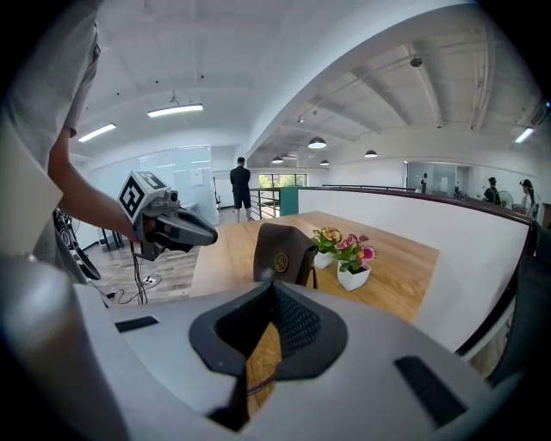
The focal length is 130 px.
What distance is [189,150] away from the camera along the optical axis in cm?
305.5

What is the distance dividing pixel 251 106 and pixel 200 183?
261.0cm

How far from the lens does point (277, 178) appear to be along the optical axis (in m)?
5.731

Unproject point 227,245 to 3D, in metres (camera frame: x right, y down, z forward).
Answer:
(-0.244, 0.143, 0.635)

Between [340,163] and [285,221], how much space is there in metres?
6.309

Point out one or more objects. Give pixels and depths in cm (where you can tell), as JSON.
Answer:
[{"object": "white partition", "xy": [405, 225]}, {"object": "bag", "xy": [283, 252], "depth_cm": 26.0}]

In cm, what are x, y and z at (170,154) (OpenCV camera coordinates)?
(-295.5, -176.7, 287.9)

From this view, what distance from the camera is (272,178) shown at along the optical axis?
5.683 meters

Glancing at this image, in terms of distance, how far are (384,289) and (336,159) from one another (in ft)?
22.773

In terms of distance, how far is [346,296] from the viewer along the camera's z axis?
0.294 meters

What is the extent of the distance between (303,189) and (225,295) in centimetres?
148.0

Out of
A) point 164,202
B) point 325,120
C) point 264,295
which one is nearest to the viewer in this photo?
point 264,295

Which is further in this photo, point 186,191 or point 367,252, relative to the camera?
point 186,191

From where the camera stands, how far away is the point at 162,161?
111.66 inches

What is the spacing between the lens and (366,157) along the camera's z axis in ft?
15.520

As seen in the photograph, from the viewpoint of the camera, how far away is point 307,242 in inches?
8.27

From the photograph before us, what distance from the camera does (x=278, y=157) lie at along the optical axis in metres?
5.450

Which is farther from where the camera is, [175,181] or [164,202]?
[175,181]
